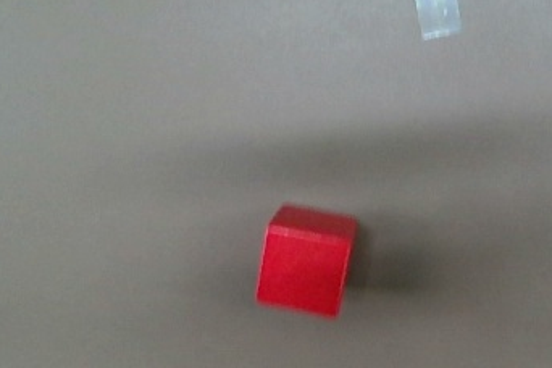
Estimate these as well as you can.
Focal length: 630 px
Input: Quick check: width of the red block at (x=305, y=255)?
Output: The red block at (x=305, y=255): about 1.9 inches.
